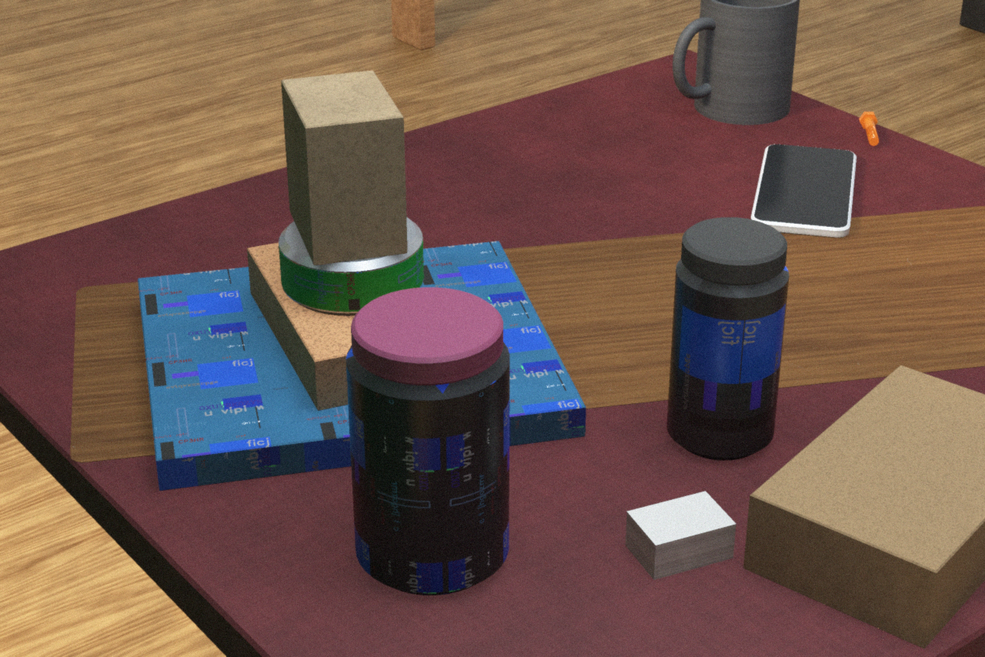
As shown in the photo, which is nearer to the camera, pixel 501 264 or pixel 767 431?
pixel 767 431

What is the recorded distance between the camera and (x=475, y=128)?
1365 mm

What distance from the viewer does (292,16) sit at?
3554mm

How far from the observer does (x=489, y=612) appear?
2.719 ft

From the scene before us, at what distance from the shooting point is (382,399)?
784 millimetres

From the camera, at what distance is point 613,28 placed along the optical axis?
3.485m

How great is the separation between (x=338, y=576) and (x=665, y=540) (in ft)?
0.545

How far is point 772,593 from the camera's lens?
842mm

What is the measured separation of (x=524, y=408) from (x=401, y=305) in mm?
161

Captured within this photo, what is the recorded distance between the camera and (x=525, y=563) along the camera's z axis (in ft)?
2.832

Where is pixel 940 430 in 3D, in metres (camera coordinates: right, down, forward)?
(0.235, 0.054, 0.886)

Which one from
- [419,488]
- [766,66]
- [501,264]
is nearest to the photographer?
[419,488]

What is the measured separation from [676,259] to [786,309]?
97mm

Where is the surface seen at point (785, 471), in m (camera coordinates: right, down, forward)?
(0.148, 0.073, 0.853)

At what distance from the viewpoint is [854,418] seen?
89.6cm

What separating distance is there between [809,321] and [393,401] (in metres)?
0.395

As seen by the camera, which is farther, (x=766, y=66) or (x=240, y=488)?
(x=766, y=66)
